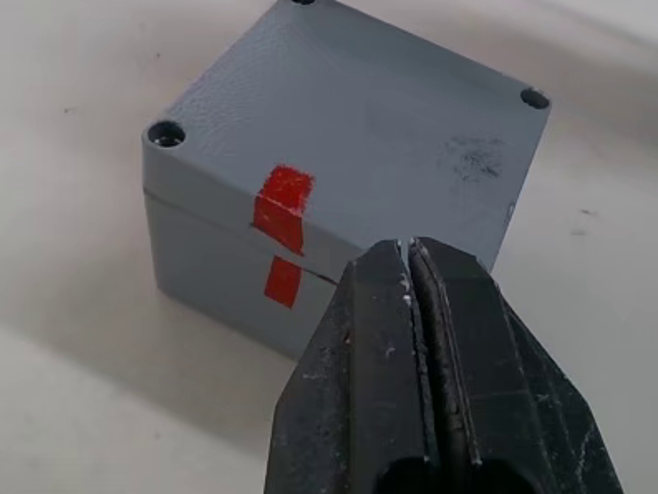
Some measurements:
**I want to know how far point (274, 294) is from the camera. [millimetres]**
151 mm

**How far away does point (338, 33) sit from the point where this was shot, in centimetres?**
16.2 cm

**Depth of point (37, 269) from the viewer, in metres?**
0.171 m

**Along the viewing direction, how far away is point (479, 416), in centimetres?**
6.1 cm

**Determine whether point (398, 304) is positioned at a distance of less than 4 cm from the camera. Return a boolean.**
false

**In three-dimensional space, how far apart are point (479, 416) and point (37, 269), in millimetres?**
142 mm

